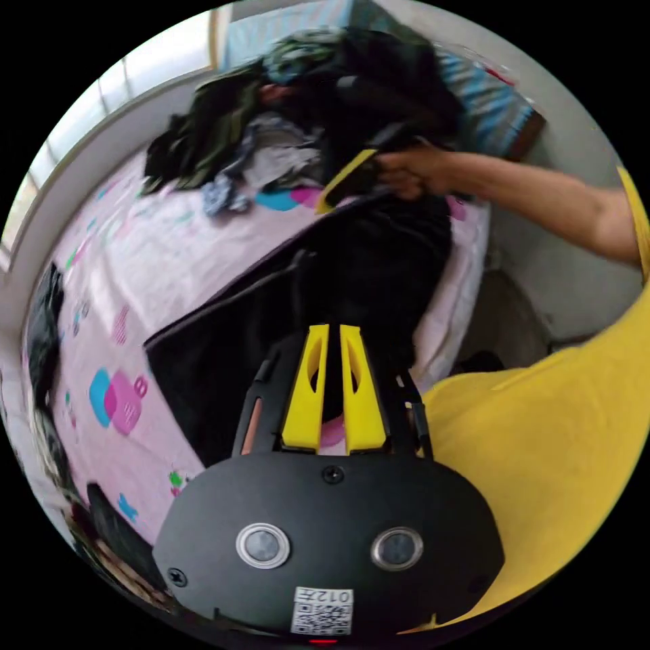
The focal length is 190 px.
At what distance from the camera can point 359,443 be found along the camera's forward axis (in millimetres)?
62

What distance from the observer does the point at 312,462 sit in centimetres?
5.0

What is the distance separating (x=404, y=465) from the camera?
48 mm

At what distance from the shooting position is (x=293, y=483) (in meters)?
0.044

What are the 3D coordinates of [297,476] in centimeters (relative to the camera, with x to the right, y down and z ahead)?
(-0.9, 4.2, 4.6)

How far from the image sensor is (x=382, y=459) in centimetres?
5.0

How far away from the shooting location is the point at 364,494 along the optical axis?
42 millimetres

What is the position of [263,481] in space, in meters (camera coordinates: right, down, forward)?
(-0.019, 0.044, 0.044)

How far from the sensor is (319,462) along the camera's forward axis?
0.164 ft

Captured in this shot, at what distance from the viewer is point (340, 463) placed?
50 millimetres

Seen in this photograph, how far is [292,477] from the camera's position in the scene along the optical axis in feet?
0.150
